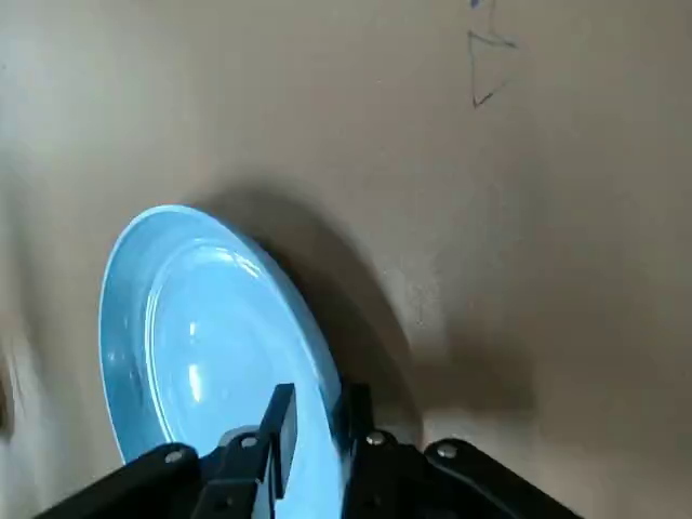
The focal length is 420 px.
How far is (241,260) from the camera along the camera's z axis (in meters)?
0.193

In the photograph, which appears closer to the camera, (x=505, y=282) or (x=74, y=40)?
(x=505, y=282)

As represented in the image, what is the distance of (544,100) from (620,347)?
0.069 metres

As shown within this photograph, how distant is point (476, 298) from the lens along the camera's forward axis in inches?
5.19

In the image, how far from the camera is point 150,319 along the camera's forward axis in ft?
0.836

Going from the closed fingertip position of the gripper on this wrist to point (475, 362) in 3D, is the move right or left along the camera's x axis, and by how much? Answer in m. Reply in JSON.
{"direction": "right", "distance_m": 0.050}

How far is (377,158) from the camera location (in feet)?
0.488

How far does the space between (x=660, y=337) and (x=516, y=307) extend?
35mm

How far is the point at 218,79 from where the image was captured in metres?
0.198

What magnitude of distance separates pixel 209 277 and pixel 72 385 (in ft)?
0.835

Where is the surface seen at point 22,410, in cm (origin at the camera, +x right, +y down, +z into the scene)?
(-38.3, 17.5, 48.9)

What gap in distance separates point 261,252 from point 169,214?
6.1cm

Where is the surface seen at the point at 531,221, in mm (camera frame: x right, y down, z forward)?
(53, -12, 119)

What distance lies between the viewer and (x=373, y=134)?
149mm

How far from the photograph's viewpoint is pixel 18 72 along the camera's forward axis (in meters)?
0.368

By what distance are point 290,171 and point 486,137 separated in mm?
83

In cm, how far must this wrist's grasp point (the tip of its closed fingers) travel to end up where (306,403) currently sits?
2.6

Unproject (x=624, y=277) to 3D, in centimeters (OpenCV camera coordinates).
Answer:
(7.1, 0.4, 10.6)

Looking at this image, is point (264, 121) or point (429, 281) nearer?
point (429, 281)

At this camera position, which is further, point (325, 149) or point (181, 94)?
point (181, 94)

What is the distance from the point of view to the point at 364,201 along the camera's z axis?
15.4cm

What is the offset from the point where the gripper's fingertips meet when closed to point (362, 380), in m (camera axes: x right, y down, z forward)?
(0.015, -0.008, 0.009)

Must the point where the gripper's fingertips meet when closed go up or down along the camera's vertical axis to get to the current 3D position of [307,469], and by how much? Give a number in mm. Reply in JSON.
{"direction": "down", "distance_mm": 39}

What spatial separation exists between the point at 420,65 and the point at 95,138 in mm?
251

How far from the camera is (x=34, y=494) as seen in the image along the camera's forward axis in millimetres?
493

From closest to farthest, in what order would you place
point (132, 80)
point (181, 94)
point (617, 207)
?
point (617, 207)
point (181, 94)
point (132, 80)

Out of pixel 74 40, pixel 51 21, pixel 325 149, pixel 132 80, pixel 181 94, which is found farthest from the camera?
pixel 51 21
